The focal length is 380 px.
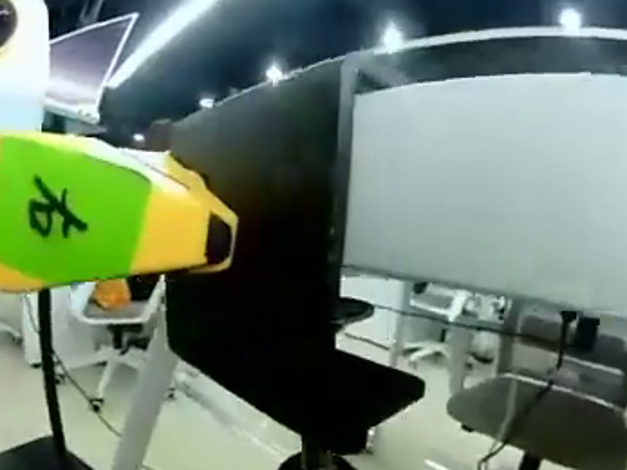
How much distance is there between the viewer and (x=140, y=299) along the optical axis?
1.395m

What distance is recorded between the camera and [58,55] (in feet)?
2.138

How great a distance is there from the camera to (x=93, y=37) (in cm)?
64.4

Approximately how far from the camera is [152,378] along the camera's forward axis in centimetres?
58.0
